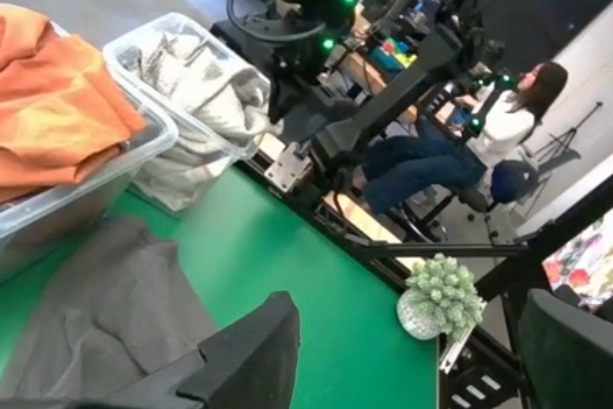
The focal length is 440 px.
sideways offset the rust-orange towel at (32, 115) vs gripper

left by 0.272 meters

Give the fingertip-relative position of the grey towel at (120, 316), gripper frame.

left by 0.265 meters, down by 0.174 meters, forward by 0.297 meters

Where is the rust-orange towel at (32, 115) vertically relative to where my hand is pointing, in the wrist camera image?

up by 0.029 meters

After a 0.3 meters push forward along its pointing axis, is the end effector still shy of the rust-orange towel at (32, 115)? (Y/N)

N

